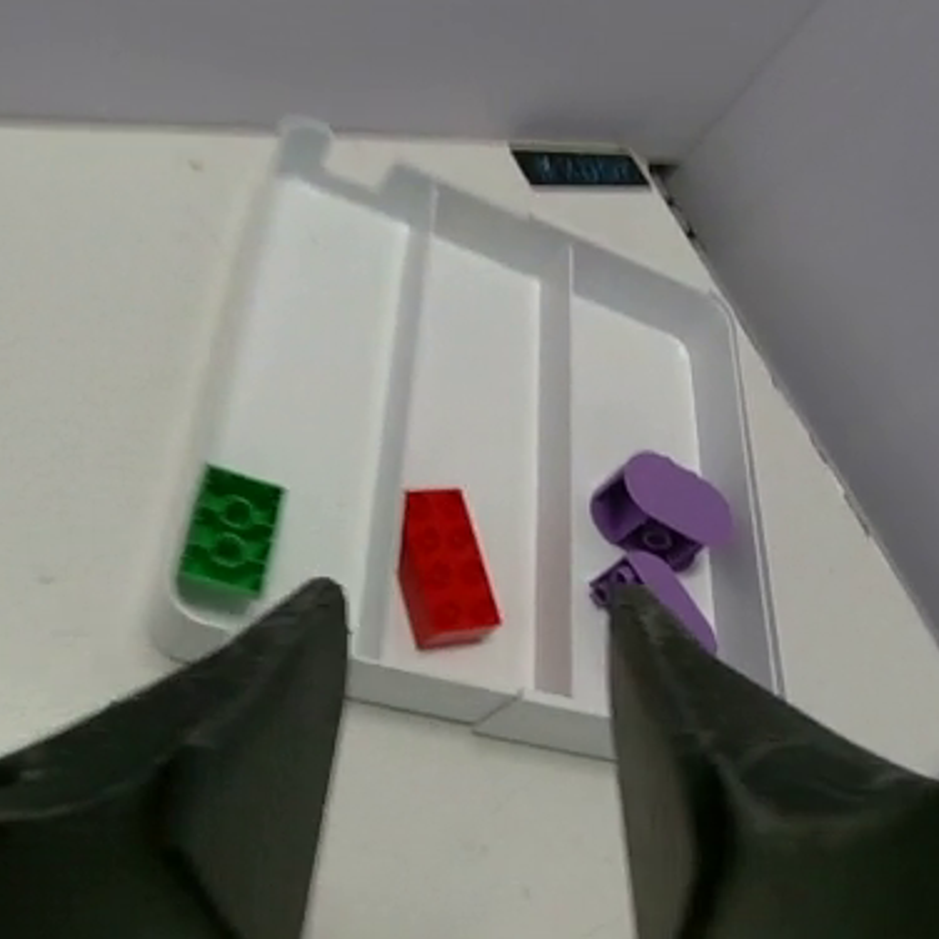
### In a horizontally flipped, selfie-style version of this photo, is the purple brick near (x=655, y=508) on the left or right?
Left.

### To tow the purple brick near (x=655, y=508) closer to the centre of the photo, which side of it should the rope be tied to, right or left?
Left.

